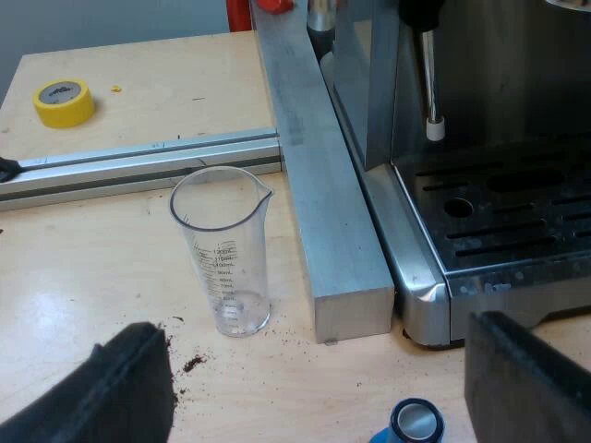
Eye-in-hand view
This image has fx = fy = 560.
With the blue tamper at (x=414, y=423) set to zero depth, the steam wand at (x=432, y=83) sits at six centimetres.
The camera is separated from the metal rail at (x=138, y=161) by forty-nine centimetres.
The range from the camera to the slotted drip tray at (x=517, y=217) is thirty-eight centimetres.
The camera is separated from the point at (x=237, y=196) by thirty-four centimetres.
